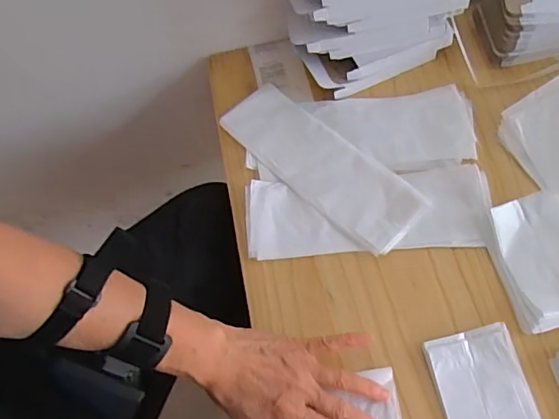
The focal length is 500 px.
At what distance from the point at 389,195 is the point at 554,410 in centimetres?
26.0

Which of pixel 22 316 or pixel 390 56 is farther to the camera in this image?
pixel 390 56

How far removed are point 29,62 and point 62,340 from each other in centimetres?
43.0

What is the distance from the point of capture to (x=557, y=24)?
0.546 metres

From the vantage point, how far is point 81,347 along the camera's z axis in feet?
1.261

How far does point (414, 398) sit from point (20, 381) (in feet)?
1.190

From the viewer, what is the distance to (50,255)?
36.2cm

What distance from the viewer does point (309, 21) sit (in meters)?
0.541

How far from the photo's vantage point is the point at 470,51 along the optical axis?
60.3cm

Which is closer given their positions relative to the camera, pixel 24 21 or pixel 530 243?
pixel 530 243

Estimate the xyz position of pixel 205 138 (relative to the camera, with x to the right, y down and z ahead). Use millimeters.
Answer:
(-106, -107, 794)

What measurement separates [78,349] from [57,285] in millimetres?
58

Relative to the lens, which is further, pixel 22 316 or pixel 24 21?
pixel 24 21

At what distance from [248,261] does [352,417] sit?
7.46 inches

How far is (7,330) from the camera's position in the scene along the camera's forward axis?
35.8cm

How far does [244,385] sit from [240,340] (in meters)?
0.038

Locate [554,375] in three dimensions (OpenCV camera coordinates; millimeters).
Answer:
(256, 154, 427)

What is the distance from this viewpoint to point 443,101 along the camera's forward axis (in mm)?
567

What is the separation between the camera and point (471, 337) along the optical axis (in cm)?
44.6

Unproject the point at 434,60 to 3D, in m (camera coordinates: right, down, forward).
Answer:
(0.190, -0.180, 0.595)

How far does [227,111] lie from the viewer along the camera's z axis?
603 millimetres

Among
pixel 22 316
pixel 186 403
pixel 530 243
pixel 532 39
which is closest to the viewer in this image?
pixel 22 316

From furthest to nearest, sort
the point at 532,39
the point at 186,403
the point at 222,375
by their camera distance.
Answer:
the point at 186,403 → the point at 532,39 → the point at 222,375
